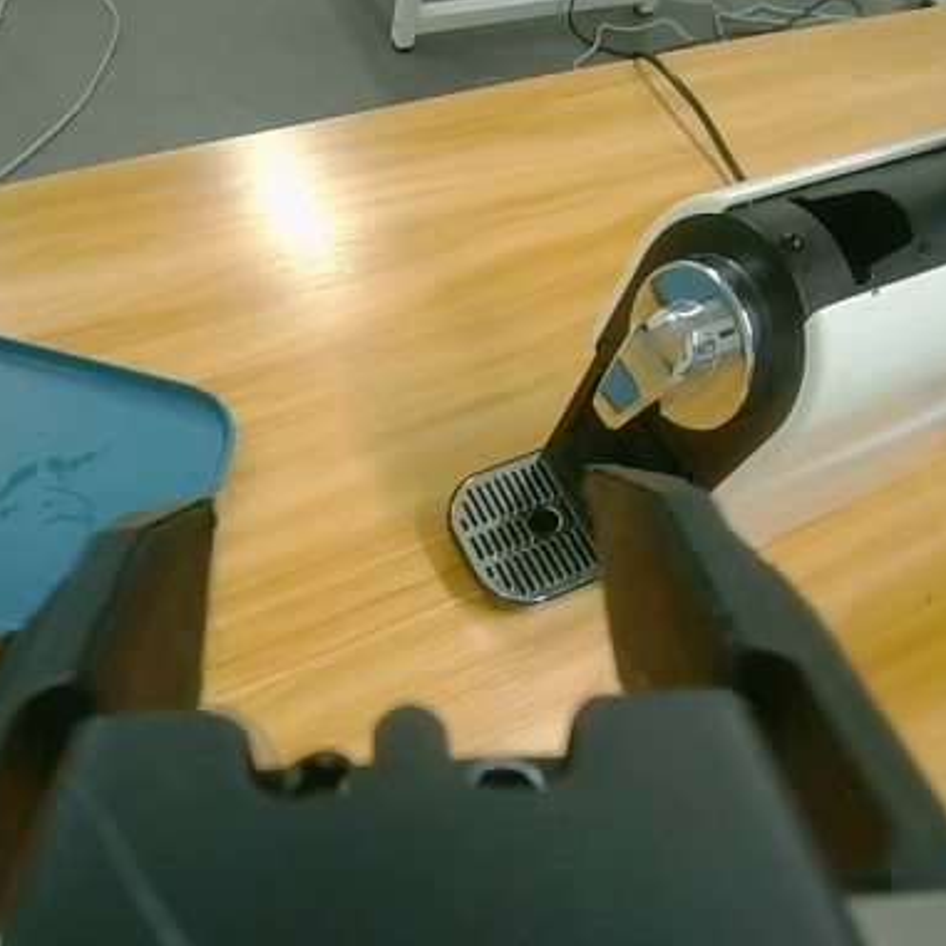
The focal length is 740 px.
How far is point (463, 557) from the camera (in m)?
0.405
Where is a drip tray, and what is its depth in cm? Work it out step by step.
Location: (520, 535)
Opposite edges: (497, 468), (546, 598)
Size in the image = √((546 - 497)² + (598 - 468)²) = 139 px
Actual size ≈ 8.0 cm
Depth = focal length × actual size / size in the image = 740 × 8.0 / 139 = 42.6 cm
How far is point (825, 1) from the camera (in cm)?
198.5
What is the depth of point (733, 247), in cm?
25.9
